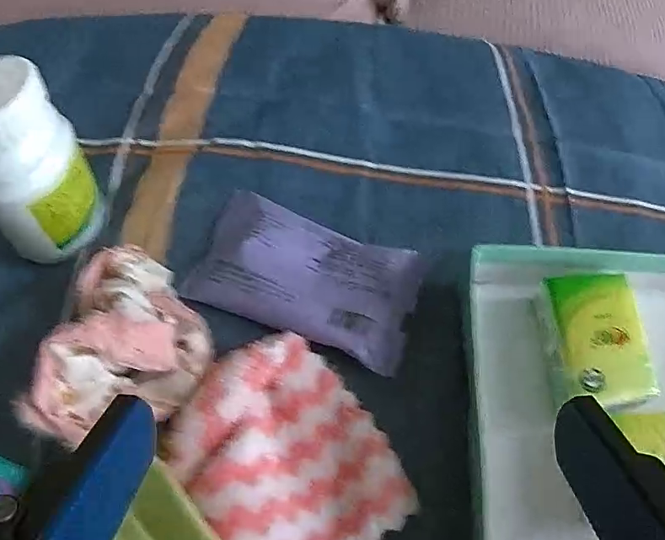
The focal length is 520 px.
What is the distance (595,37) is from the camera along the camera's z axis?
1.287 feet

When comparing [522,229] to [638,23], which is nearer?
[522,229]

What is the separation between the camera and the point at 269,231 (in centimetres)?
23.8

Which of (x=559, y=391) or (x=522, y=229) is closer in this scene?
(x=559, y=391)

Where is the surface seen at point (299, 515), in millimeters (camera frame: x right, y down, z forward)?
(-12, 89, 174)

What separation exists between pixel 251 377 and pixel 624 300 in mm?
169

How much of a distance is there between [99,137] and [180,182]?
70 millimetres

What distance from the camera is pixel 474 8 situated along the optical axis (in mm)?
408

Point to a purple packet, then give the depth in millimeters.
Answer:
(304,286), 227 millimeters

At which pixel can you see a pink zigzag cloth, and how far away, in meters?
(287, 463), 0.191 meters

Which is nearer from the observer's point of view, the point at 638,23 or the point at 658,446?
the point at 658,446

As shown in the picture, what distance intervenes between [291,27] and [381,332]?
0.245 meters

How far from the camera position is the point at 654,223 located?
267mm

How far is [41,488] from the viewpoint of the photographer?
73 millimetres

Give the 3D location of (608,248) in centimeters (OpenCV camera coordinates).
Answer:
(15.2, -1.1, 25.6)

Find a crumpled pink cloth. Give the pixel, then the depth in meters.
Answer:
[119, 354], 0.179 meters

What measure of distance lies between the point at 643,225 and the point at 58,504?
1.009 feet

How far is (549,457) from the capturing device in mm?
199

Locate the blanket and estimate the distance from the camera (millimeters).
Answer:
[355, 118], 294 millimeters

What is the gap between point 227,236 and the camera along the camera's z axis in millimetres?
243

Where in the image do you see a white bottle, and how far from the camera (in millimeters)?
(22, 156), 186 millimeters

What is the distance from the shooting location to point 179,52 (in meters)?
0.324
